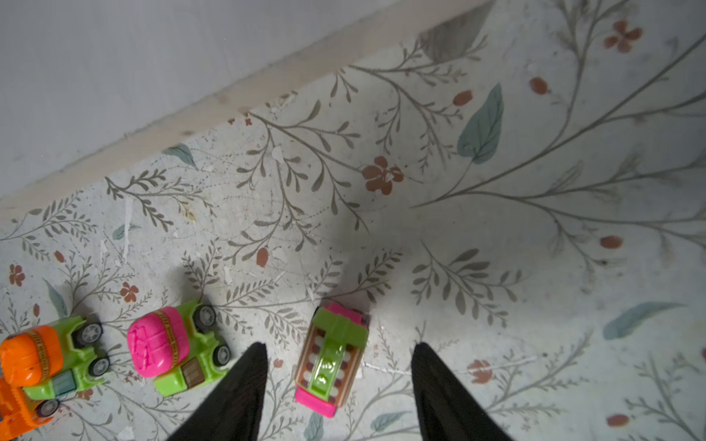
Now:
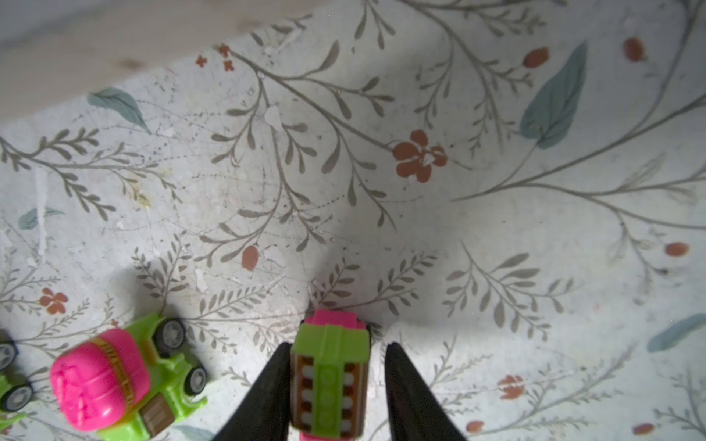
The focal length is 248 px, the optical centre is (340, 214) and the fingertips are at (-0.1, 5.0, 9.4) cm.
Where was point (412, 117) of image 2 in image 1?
[374, 147]
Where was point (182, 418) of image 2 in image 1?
[210, 380]
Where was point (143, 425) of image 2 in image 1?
[183, 377]
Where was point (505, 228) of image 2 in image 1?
[455, 228]
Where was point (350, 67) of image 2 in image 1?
[328, 116]
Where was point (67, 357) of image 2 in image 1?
[139, 321]
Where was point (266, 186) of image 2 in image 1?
[273, 203]
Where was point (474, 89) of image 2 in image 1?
[418, 124]
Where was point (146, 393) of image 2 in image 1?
[186, 355]
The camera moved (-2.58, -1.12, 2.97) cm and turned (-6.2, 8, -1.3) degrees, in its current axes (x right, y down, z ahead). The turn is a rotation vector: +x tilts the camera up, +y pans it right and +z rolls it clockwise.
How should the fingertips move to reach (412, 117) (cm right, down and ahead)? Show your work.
Same point in image 1: (374, 147)
Lens distortion: small
Without the rotation = (374, 147) rotated by (6.2, -8, 1.3) degrees = (342, 118)
Shift in x = 342 - 412 = -70 px
Pixels from centre = 342 - 340 = 2 px
Depth = (focal length · move right - pixels from centre · move ahead) / shift = (248 · (-2.58) - 2 · 2.97) / (-70) = (-639.84 - 5.94) / (-70) = -645.78 / (-70) = 9.2 cm
Right of the camera ≈ 2.7 cm
Down from the camera ≈ -3.4 cm
From the fingertips = (right, down, depth) - fingertips = (2.7, -3.4, 9.2) - (-0.1, 5.0, 9.4) = (2.8, -8.4, -0.2) cm
Between the fingers? no
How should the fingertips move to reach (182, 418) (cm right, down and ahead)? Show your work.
Same point in image 1: (210, 380)
Lens distortion: small
Without the rotation = (210, 380) rotated by (6.2, -8, 1.3) degrees = (169, 352)
Shift in y = 352 - 418 = -66 px
Pixels from centre = 352 - 214 = 138 px
Depth = (focal length · move down - pixels from centre · move ahead) / shift = (248 · (-1.12) - 138 · 2.97) / (-66) = (-277.76 - 409.86) / (-66) = -687.62 / (-66) = 10.4 cm
Right of the camera ≈ -6.6 cm
Down from the camera ≈ 8.0 cm
From the fingertips = (right, down, depth) - fingertips = (-6.6, 8.0, 10.4) - (-0.1, 5.0, 9.4) = (-6.5, 3.0, 1.0) cm
Between the fingers? no
